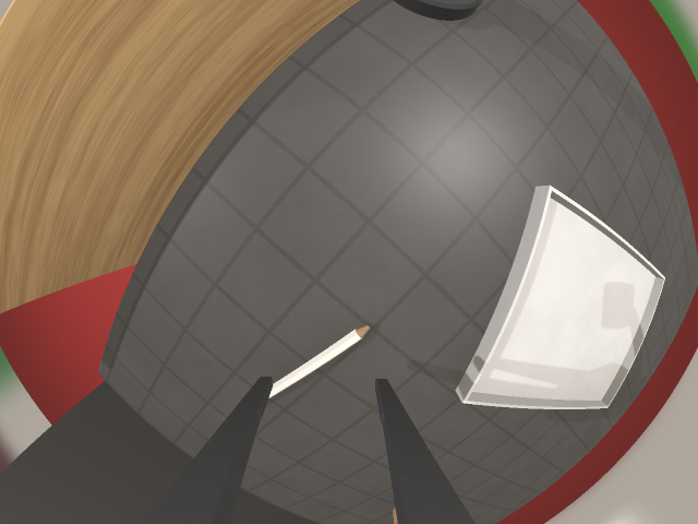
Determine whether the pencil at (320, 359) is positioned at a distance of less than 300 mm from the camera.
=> Yes
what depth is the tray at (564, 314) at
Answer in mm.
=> I'd estimate 196 mm.
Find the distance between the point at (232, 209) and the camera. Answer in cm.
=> 18.2 cm or so.
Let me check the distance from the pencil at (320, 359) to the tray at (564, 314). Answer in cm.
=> I'd say 22.3 cm.
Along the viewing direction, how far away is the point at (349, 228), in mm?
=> 185 mm, roughly.
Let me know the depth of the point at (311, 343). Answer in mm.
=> Maybe 202 mm.
